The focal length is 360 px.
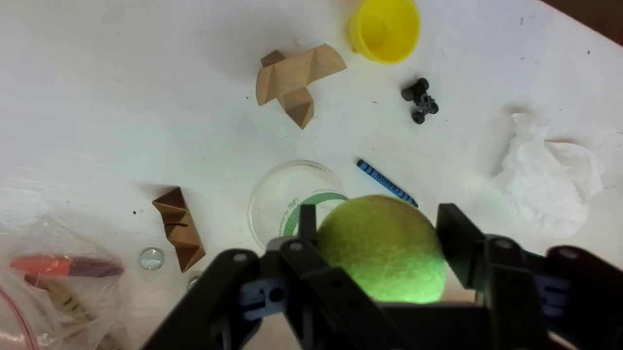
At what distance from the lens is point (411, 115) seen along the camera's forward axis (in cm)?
35.0

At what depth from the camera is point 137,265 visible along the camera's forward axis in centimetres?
28.9

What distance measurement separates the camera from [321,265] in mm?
110

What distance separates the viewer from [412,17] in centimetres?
29.8

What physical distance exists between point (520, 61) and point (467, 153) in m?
0.114

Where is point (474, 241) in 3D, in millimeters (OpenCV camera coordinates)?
(58, 23, 129)

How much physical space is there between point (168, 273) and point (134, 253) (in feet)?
0.104

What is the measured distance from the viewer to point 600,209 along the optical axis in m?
0.476

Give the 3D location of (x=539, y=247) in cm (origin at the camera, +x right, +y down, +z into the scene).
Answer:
(28.4, 8.9, 45.0)

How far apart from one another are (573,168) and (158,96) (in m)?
0.446

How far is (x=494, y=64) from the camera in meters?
0.373

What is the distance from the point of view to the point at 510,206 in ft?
1.377

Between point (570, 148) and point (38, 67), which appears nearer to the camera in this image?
point (38, 67)

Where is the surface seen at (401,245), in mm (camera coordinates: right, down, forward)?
(35, 27, 141)

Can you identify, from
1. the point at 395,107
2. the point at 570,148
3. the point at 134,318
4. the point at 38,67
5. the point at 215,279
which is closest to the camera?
the point at 215,279

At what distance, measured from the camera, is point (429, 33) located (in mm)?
340

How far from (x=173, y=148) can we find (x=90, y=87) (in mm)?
69

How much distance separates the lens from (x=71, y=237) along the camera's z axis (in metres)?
0.269

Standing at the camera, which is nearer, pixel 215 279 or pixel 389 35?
pixel 215 279

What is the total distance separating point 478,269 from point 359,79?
233 millimetres

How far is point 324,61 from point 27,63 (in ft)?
0.664

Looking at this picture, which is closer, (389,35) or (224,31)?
(224,31)

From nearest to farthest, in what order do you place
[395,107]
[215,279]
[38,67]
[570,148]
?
[215,279] < [38,67] < [395,107] < [570,148]
